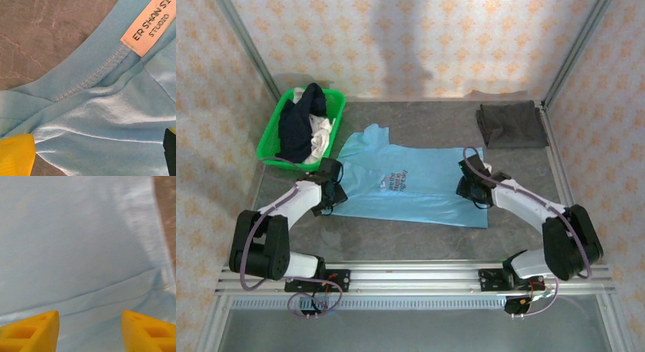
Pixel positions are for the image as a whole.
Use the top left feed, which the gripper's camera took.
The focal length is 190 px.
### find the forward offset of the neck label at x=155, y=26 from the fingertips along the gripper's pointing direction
The gripper's remaining advance to be level with the neck label at x=155, y=26 is 3.9 centimetres.

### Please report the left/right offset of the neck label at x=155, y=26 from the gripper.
The horizontal offset in the image from the tool tip to the neck label at x=155, y=26 is 3.2 centimetres to the right.

